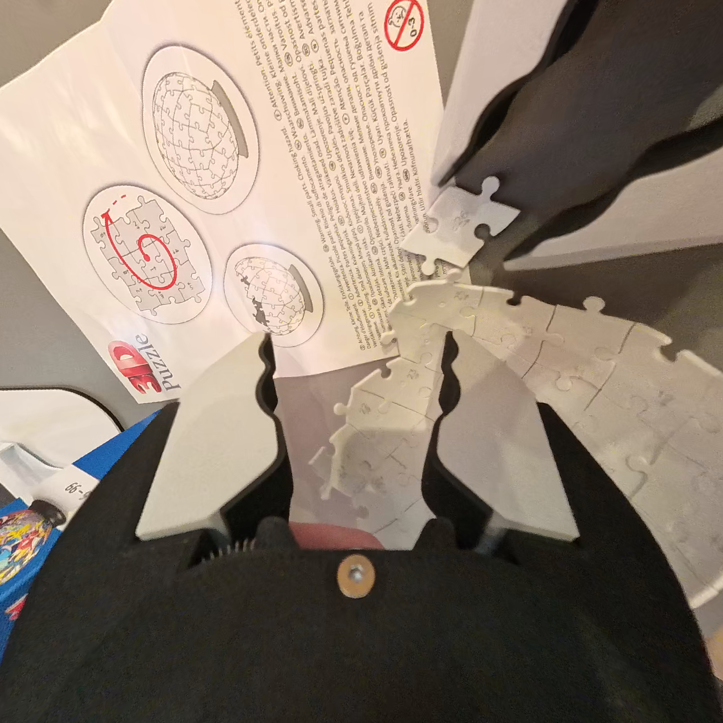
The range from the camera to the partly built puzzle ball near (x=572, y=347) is 118 millimetres.
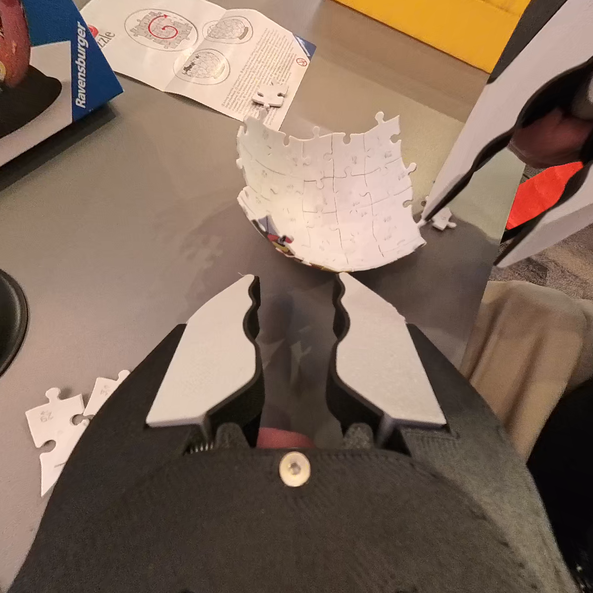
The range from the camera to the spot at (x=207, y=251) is 175 millimetres.
